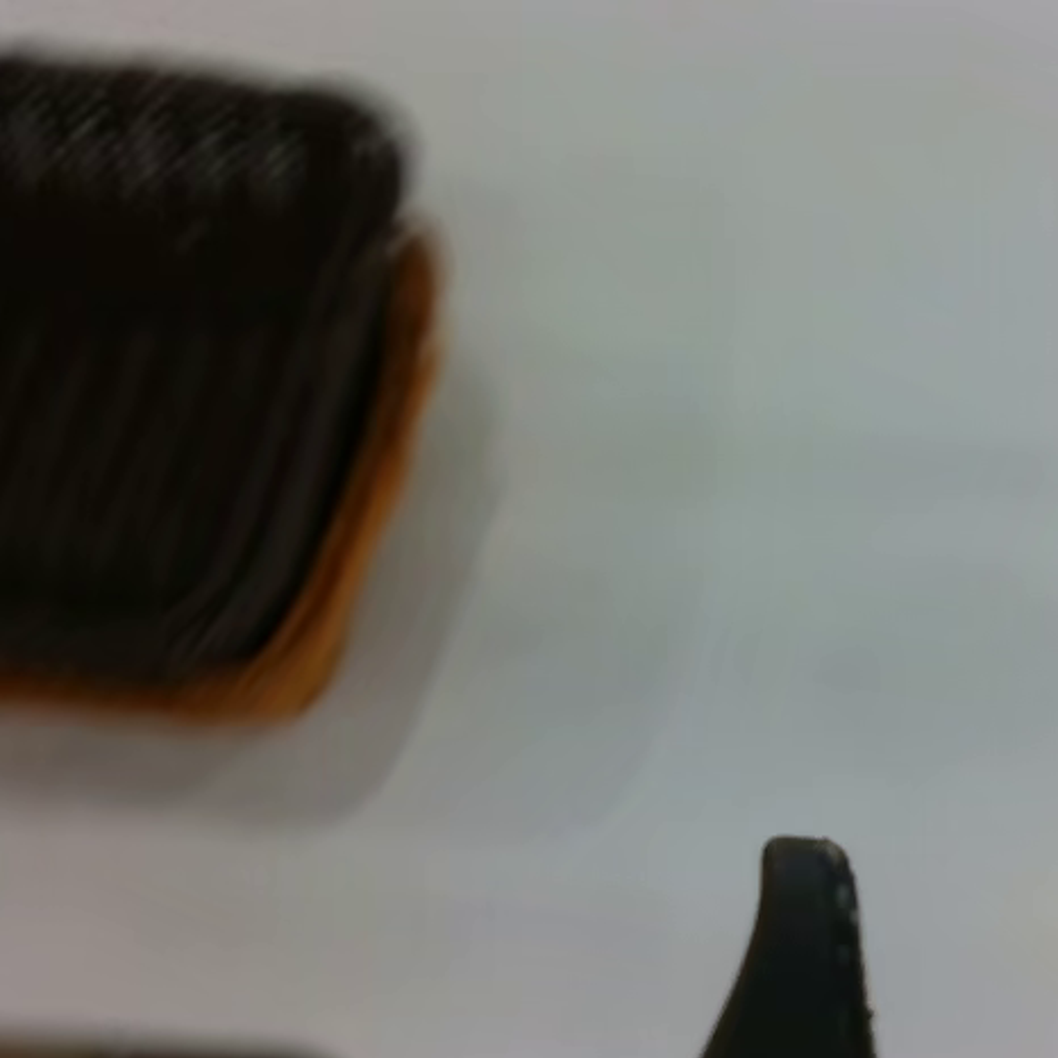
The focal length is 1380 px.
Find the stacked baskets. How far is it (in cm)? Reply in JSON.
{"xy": [146, 364], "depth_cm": 52.4}
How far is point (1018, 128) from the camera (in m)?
0.606
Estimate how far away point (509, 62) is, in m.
0.635
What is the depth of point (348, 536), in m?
0.425
